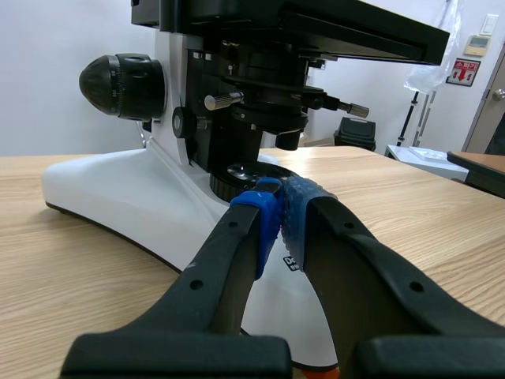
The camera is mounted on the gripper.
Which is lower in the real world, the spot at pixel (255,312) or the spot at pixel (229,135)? spot at pixel (255,312)
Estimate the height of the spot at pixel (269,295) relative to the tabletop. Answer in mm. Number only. 44
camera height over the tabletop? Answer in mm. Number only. 153
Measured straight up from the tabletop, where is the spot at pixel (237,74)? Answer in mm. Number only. 147
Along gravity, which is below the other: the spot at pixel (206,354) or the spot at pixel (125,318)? spot at pixel (125,318)
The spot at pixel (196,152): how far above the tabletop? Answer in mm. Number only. 83
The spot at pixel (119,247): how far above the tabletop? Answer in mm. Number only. 0
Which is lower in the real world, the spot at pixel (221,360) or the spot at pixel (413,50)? spot at pixel (221,360)
